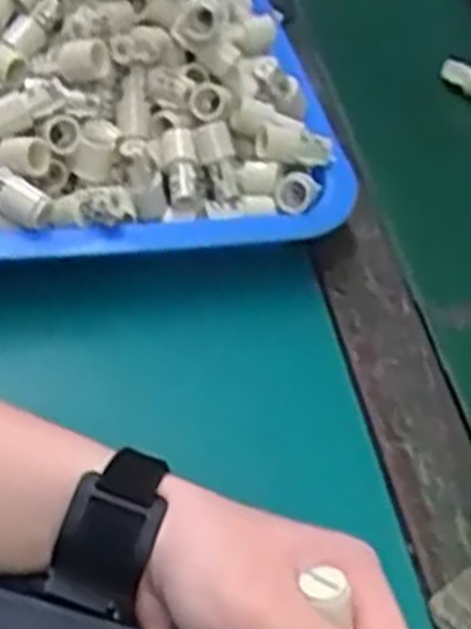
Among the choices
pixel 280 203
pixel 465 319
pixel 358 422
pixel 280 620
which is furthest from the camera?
pixel 465 319

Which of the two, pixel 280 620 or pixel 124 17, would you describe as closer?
pixel 280 620

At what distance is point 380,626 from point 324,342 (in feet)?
0.659

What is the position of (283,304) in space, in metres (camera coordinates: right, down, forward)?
(0.025, -0.005, 0.532)

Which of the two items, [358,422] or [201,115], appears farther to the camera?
[201,115]

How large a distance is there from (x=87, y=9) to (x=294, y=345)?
0.206 meters

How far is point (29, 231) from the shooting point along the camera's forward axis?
0.482m

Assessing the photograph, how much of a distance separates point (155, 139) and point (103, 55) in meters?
0.051

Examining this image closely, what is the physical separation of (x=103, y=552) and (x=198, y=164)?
0.812 ft

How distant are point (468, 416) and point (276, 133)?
0.184 meters

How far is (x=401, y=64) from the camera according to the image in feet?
3.324

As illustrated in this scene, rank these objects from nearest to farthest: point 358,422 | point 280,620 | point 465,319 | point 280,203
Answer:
point 280,620, point 358,422, point 280,203, point 465,319

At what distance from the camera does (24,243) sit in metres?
0.481

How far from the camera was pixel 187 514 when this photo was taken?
35.7cm

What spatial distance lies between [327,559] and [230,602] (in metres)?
0.040

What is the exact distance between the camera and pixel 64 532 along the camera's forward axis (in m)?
0.364

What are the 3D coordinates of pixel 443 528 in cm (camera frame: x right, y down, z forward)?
(9.8, 10.2, 46.6)

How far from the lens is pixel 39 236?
48.2 cm

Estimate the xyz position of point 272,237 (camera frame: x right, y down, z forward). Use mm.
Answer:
(19, -40, 531)

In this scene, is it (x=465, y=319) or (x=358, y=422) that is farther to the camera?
(x=465, y=319)

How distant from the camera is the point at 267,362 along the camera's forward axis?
20.44 inches

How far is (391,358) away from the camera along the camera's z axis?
52.2 centimetres

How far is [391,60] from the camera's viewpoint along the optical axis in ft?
3.377
